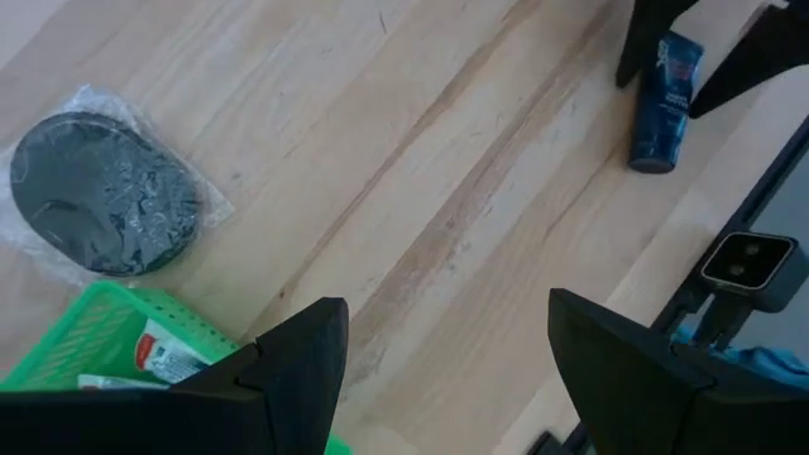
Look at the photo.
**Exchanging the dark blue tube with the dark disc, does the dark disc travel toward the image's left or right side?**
right

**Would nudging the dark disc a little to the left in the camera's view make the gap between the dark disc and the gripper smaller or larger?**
larger

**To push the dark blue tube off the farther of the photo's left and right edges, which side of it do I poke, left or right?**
right

